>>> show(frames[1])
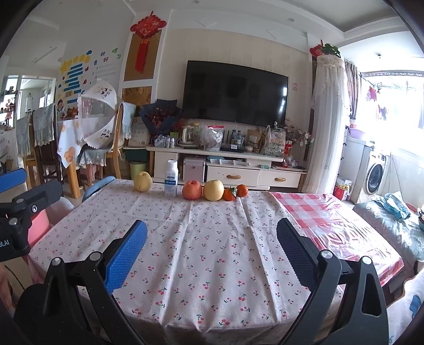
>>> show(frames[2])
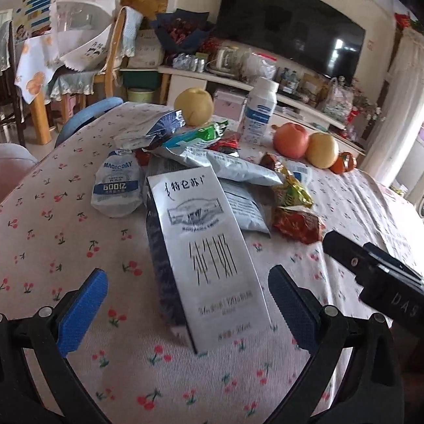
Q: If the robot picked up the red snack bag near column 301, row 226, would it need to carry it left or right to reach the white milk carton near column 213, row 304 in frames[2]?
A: left
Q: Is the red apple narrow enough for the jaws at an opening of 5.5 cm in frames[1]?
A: No.
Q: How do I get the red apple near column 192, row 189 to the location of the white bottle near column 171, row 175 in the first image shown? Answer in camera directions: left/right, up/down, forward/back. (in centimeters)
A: left 7.7 / up 5.2 / forward 0.1
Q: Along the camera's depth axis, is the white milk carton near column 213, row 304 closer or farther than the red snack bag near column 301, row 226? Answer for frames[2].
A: closer
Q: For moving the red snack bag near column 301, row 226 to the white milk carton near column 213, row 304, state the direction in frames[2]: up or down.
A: down
